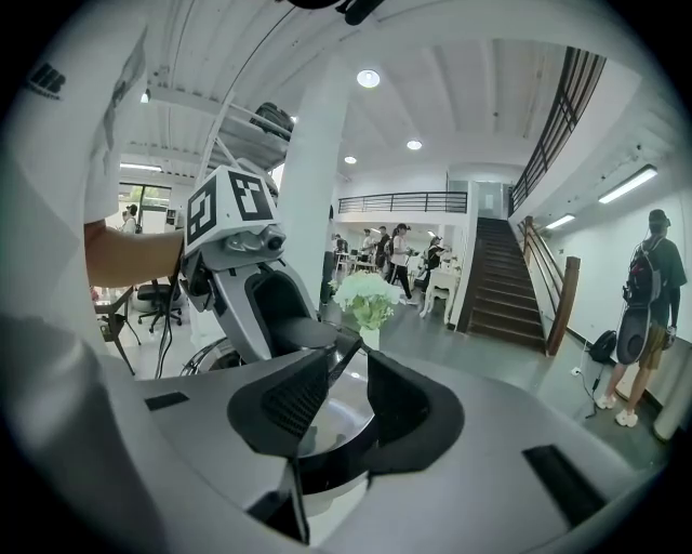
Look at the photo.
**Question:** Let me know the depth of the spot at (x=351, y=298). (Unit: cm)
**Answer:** 36.3 cm

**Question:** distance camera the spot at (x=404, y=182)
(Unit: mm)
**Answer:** 6397 mm

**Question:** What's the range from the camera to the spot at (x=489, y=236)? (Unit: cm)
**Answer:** 365.0 cm

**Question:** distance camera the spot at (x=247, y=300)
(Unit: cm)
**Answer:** 12.8 cm

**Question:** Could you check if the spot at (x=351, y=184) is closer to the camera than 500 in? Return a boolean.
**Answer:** true

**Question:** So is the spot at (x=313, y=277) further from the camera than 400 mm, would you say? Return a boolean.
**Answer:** true

